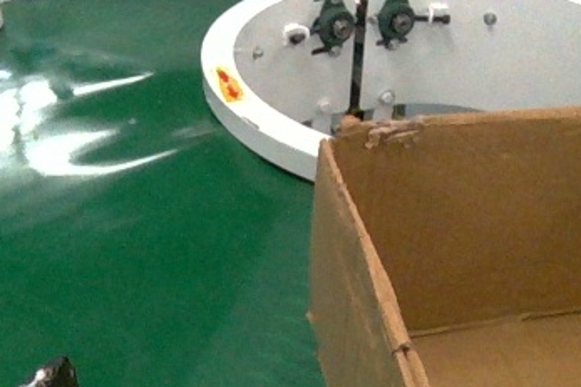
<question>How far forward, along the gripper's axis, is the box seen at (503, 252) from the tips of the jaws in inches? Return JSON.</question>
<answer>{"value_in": 13.0}</answer>
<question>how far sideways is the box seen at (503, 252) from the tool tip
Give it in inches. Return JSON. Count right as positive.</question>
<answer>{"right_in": 5.3}</answer>
